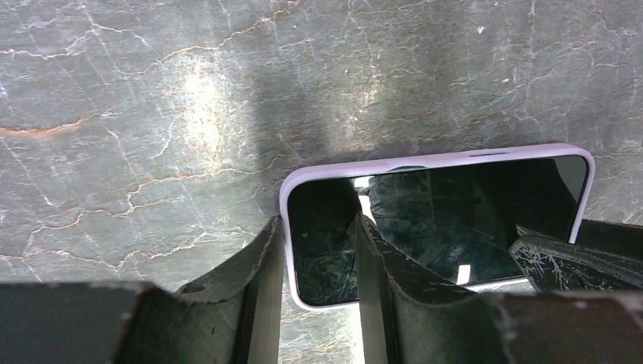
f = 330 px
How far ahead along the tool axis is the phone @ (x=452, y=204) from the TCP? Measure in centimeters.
1.1
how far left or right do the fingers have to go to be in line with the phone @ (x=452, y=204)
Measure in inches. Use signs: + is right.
2.4
